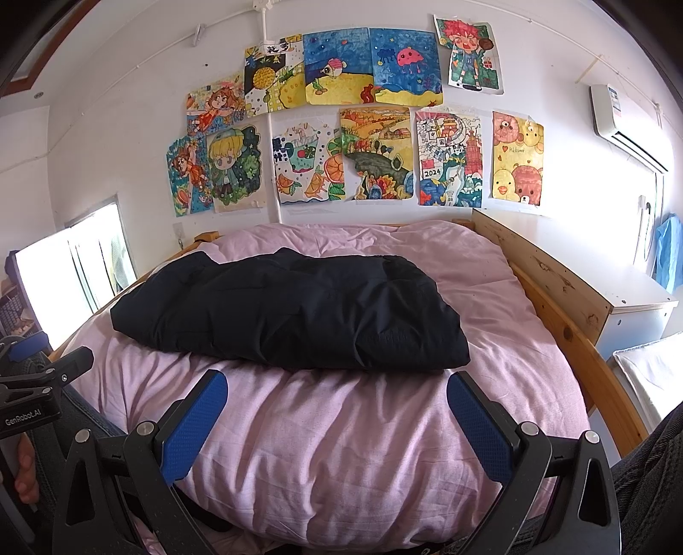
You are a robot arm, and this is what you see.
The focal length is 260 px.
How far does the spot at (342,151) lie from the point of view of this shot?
85.1 centimetres.
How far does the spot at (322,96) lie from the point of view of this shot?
73.8 centimetres.
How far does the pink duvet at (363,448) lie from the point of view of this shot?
21.1 centimetres.
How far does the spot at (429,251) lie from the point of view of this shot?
64.2 centimetres.
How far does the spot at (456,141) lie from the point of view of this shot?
77.0 centimetres.
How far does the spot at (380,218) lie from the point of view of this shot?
95.3 centimetres.
